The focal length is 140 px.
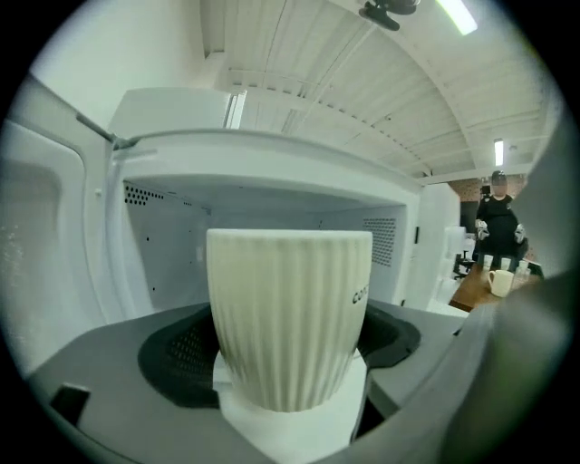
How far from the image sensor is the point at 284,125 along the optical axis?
2.337m

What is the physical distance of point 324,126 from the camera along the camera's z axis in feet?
7.460

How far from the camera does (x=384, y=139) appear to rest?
7.186 feet

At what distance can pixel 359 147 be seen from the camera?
2.812 meters

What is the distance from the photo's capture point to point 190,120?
13.53 inches

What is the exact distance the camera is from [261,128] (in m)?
2.426

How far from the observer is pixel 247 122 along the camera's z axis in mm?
2230

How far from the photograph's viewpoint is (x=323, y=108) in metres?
1.732

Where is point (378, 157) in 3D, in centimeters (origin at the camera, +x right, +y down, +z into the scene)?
(239.3, -204.6, 307.4)

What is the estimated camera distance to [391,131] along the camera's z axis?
2.006 m
